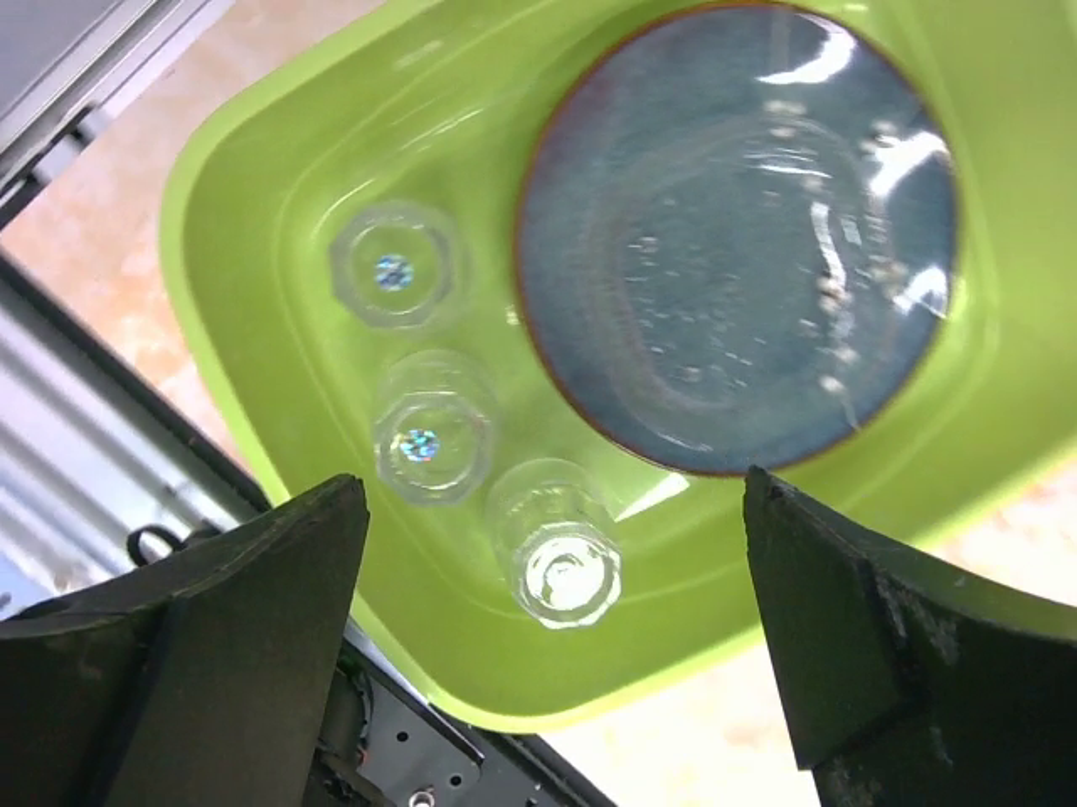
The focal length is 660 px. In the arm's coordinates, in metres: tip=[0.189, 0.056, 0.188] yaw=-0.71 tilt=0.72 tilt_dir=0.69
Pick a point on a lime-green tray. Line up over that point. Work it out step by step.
Lime-green tray: at (424, 105)
Going straight down, the gripper lands at: (501, 385)
Offset right in the picture ≈ -0.033 m
Offset up in the picture ≈ 0.126 m
Picture right, in the arm's axes = (cos(yaw), sin(yaw)) = (cos(-0.71), sin(-0.71)) = (0.758, -0.652)
Picture up, in the arm's axes = (-sin(yaw), cos(yaw)) = (0.652, 0.758)
Move = offset right × picture right + offset up × picture up = -0.033 × (0.758, -0.652) + 0.126 × (0.652, 0.758) = (0.057, 0.117) m
New position = tip + move = (0.189, 0.056) + (0.057, 0.117) = (0.246, 0.173) m
Length of the move = √(0.057² + 0.117²) = 0.130 m
Lined up to begin with (within 0.02 m)? 0.130 ≥ 0.02, so no
